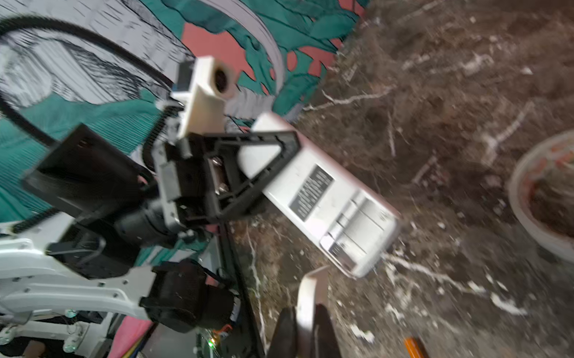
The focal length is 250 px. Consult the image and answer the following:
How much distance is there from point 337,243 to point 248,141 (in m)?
0.098

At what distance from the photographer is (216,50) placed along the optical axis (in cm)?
60.5

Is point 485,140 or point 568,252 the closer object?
point 568,252

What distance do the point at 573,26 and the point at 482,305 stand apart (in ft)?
0.885

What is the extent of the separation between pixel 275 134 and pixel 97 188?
0.503 ft

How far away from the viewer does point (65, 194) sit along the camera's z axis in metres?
0.205

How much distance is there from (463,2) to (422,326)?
0.428 metres

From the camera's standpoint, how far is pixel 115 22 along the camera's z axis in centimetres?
53.0

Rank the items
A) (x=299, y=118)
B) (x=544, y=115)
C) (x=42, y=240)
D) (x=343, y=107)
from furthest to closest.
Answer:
(x=299, y=118)
(x=343, y=107)
(x=42, y=240)
(x=544, y=115)

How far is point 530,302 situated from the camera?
0.170m

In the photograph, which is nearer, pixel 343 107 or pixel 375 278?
pixel 375 278

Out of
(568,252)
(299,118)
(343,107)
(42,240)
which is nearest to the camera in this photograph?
(568,252)

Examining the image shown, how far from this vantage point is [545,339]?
0.158m

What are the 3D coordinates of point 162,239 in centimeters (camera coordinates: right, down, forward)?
(-11.8, 5.4, 24.5)

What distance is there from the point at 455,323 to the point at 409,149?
0.192 meters

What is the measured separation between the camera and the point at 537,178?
196 mm

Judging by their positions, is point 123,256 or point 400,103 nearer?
point 123,256

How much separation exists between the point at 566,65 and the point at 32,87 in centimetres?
82.6

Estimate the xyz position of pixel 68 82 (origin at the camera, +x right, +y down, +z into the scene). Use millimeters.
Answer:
(-445, -188, 536)

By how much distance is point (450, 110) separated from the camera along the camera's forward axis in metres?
0.295

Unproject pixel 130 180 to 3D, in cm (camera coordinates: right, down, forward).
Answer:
(-13.9, 0.1, 23.0)

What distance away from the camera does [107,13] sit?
522mm

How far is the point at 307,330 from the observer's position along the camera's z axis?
0.080 meters
